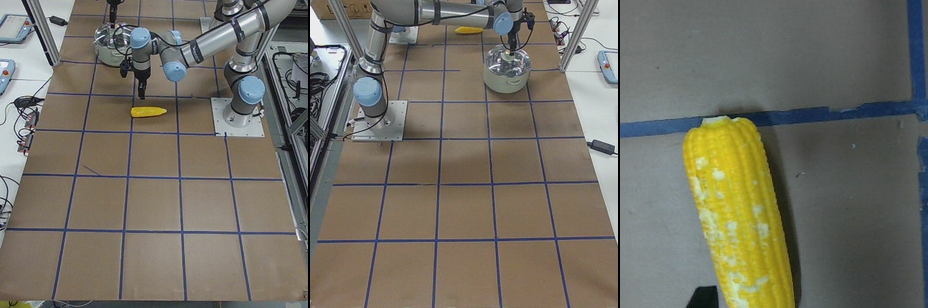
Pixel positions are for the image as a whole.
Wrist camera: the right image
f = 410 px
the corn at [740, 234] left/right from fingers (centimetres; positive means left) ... +5.4
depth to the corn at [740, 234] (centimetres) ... 24.5
